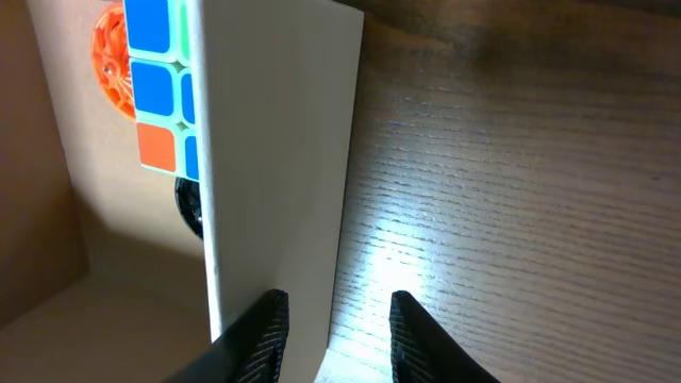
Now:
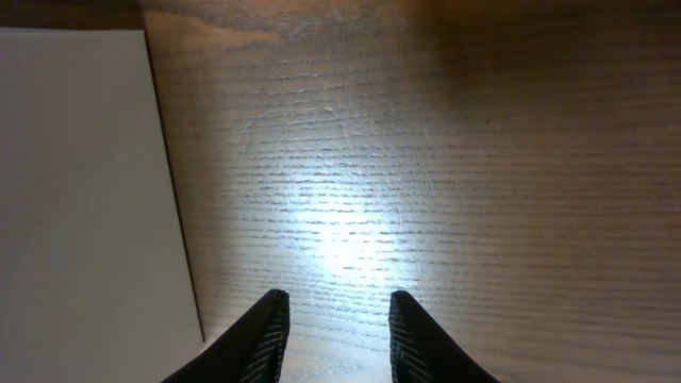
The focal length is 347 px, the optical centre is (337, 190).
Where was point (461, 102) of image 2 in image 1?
[631, 153]
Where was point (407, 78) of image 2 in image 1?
[578, 116]
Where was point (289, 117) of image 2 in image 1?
[435, 130]
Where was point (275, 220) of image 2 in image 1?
[383, 228]
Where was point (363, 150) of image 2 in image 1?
[504, 179]
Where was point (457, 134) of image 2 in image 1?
[614, 184]
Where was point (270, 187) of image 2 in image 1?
[390, 195]
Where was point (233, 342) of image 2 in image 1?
on the gripper
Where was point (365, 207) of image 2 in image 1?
[485, 236]
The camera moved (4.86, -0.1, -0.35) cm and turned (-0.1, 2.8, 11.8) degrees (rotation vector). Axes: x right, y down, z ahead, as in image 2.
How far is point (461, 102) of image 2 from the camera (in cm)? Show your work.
Match in image 1: (631, 153)
Lens distortion: small
With the camera's turn undone = (631, 153) rotated by (0.1, -2.8, -11.8) degrees = (590, 98)
Shift in x = 590 − 461 = 129 px
Pixels from centre = 590 − 337 = 253 px
Depth = (focal length × move right − pixels from centre × move ahead) / shift = (347 × 4.86 − 253 × (-0.35)) / 129 = (1686.42 − (-88.55)) / 129 = 1774.97 / 129 = 13.8 cm
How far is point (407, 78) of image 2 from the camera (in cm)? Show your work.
Match in image 1: (578, 116)
Lens distortion: small
With the camera's turn undone = (578, 116) rotated by (0.1, -2.8, -11.8) degrees = (534, 73)
Shift in x = 534 − 407 = 127 px
Pixels from centre = 534 − 337 = 197 px
Depth = (focal length × move right − pixels from centre × move ahead) / shift = (347 × 4.86 − 197 × (-0.35)) / 127 = (1686.42 − (-68.95)) / 127 = 1755.37 / 127 = 13.8 cm
